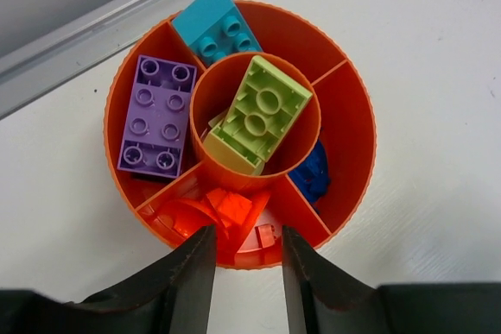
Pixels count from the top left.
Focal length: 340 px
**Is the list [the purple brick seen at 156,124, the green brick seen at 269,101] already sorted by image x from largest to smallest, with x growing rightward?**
no

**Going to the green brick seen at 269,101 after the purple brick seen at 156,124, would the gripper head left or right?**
right

